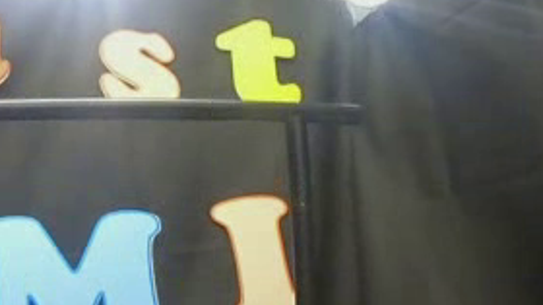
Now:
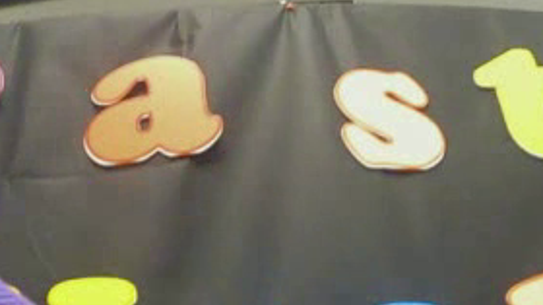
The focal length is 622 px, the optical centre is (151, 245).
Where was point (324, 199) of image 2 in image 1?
[82, 129]
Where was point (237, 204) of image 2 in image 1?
[16, 129]
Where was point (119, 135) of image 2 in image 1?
out of view
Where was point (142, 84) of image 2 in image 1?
out of view
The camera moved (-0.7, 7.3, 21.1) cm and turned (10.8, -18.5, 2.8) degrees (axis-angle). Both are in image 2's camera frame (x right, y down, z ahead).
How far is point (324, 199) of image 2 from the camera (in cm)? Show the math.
In image 1: (82, 129)
Lens distortion: too large to triangulate
Depth ≈ 93.9 cm
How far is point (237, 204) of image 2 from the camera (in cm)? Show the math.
In image 1: (16, 129)
Lens distortion: too large to triangulate
Depth ≈ 95.7 cm
